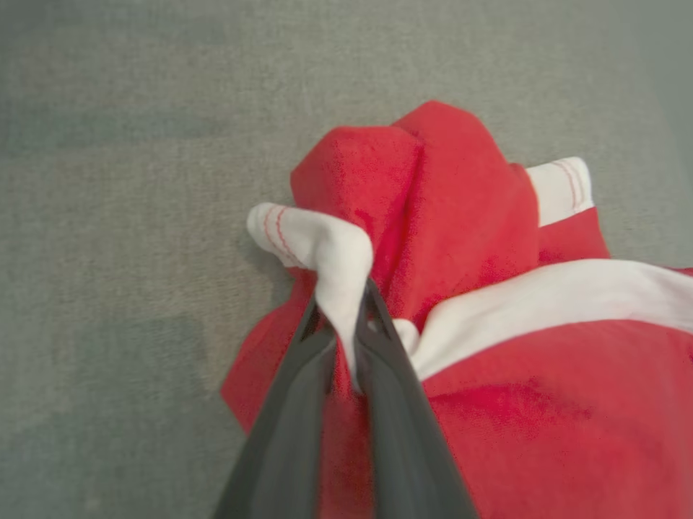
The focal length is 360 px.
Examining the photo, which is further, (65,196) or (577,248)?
(577,248)

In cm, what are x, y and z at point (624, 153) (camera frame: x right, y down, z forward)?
(16.9, -6.5, 21.8)

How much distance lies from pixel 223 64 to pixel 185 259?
0.085 m

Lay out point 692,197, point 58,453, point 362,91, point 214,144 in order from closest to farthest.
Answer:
point 58,453 → point 214,144 → point 362,91 → point 692,197

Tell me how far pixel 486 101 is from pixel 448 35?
0.135 ft

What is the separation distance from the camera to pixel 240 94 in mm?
144

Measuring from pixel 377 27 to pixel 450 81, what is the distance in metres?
0.045

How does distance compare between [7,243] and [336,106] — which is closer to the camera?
[7,243]

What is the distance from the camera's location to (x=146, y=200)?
0.126m

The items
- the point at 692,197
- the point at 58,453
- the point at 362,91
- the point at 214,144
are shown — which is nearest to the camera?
the point at 58,453

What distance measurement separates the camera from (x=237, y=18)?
152 mm

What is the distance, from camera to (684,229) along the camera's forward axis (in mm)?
226

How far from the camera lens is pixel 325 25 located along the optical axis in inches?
6.43

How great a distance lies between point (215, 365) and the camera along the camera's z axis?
0.119 meters

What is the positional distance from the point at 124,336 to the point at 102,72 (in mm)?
105

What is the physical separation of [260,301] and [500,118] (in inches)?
5.95

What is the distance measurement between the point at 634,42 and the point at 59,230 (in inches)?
15.11

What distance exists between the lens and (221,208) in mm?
131

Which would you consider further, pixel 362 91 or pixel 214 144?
pixel 362 91

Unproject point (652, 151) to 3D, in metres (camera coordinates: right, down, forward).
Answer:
(0.200, -0.070, 0.232)

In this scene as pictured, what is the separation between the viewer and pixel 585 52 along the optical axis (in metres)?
0.230

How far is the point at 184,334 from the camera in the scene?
0.391 ft

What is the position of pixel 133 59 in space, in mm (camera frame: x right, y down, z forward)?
(-87, -82, 138)
